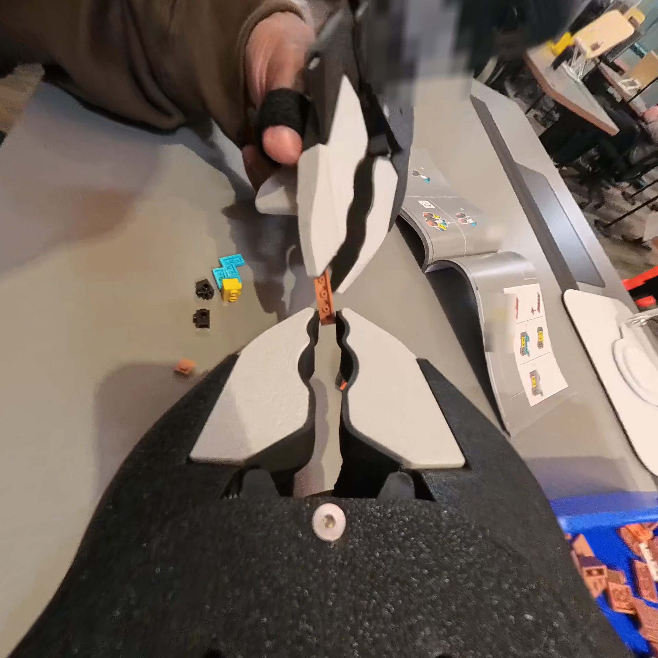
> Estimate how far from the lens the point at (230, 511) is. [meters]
0.051 m
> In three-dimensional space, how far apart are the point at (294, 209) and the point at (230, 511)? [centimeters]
12.7 cm
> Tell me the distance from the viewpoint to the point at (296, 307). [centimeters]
21.1 cm
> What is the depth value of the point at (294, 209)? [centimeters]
13.7 cm
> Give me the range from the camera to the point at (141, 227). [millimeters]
190 mm
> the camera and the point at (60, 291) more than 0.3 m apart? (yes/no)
no
